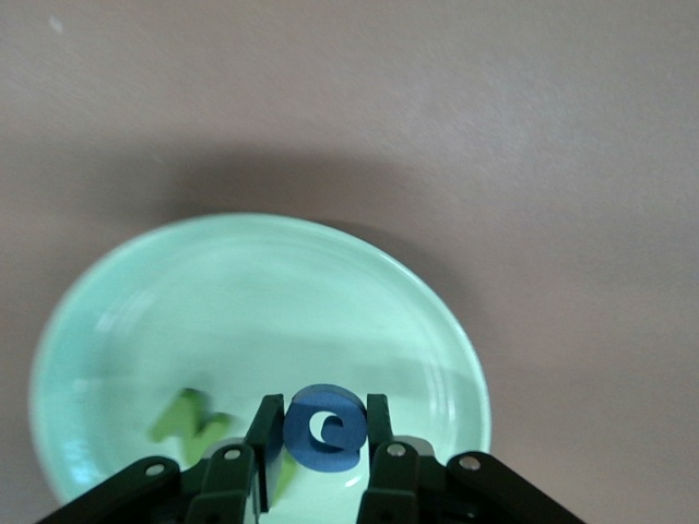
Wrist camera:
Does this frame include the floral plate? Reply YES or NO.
NO.
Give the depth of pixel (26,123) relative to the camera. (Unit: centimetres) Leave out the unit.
17.9
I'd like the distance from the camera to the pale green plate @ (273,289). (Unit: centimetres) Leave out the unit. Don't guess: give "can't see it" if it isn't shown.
18.9
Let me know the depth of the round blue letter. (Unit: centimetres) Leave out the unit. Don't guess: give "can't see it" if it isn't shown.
14.8
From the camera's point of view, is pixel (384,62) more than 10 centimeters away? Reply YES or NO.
YES.
